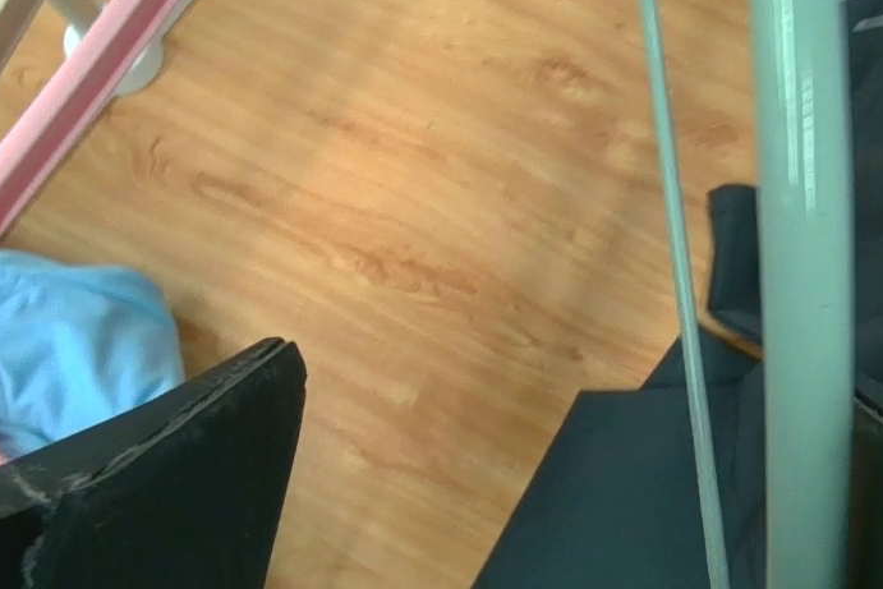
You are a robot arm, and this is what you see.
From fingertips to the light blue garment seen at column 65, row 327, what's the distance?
15.5 inches

